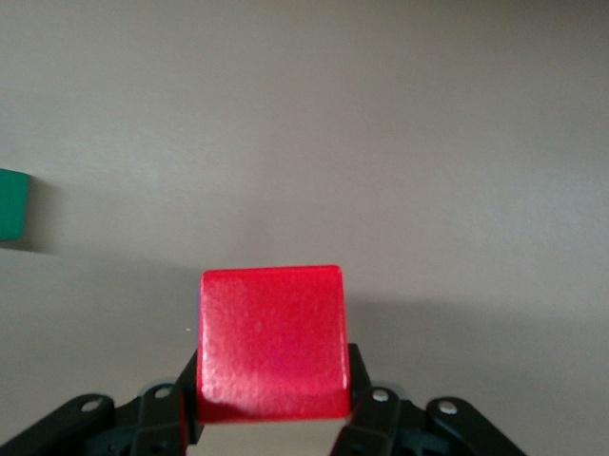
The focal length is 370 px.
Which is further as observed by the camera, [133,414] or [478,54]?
[478,54]

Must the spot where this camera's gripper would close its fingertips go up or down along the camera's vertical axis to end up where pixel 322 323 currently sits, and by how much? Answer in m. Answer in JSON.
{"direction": "up", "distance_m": 0.027}

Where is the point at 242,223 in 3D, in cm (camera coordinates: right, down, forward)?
(-4.8, -0.4, 27.3)

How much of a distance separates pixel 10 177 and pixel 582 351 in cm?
43.5

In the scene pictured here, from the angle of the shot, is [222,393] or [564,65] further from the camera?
[564,65]

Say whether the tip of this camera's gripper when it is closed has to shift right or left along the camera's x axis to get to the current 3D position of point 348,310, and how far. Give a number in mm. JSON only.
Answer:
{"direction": "right", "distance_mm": 42}

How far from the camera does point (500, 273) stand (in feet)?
0.893

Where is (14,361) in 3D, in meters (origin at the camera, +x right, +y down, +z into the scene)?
(-0.218, 0.099, 0.272)

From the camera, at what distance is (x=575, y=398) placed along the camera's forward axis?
271 millimetres

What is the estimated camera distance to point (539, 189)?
273 mm

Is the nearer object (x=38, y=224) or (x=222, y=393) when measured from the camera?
(x=222, y=393)

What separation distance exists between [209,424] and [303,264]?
160 mm

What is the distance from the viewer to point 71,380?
272mm

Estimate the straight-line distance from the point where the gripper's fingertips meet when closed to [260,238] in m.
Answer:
0.123

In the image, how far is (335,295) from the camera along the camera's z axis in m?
0.130

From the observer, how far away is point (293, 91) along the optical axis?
0.274 metres

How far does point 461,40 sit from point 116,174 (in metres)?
0.278

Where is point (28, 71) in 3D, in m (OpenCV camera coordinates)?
(-0.210, -0.119, 0.275)

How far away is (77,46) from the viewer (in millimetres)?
275

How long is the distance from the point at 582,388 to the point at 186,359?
0.295 m

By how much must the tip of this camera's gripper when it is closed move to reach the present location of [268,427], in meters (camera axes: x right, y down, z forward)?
(-0.017, 0.087, 0.107)

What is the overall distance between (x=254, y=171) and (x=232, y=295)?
15.8 centimetres

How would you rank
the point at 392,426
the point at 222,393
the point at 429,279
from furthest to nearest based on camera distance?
the point at 429,279 > the point at 222,393 > the point at 392,426

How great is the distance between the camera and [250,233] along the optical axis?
0.895 ft

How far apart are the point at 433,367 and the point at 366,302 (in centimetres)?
6.9

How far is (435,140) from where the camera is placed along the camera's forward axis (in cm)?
27.3

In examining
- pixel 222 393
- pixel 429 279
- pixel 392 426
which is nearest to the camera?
pixel 392 426
